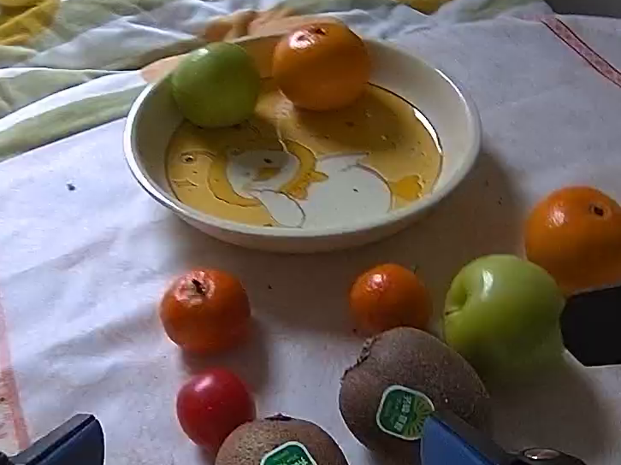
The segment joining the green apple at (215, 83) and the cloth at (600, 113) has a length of twenty-seven centimetres.
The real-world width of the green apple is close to five centimetres.
